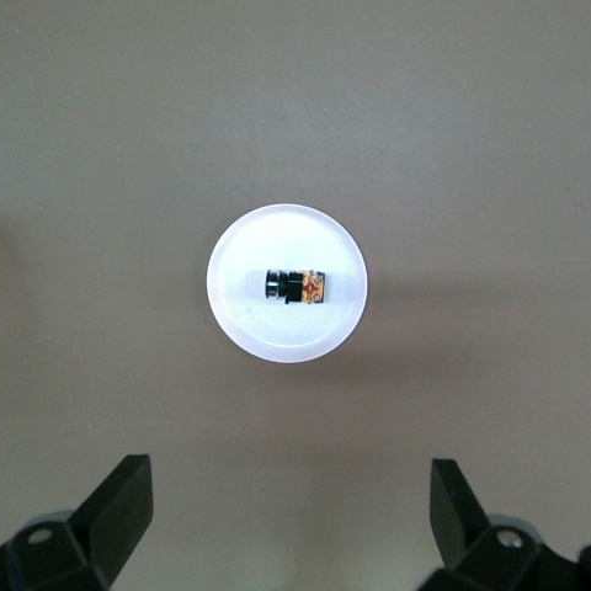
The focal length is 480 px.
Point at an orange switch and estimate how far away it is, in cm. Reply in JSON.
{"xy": [296, 287], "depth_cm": 53.6}
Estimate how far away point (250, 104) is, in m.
0.530
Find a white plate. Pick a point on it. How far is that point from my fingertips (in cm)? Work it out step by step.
Where the fingertips would meet: at (295, 471), depth ≈ 16.4 cm
White plate: at (287, 351), depth ≈ 57.3 cm
Ahead = object depth − fingertip depth = 57.3 − 16.4 = 40.9 cm
Right of the fingertips ≈ -3.7 cm
Down from the fingertips ≈ 0.5 cm
Straight-line distance = √(ahead² + right² + down²) = √(40.9² + (-3.7)² + 0.5²) = 41.1 cm
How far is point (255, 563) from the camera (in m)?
0.640
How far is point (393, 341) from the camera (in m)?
0.576
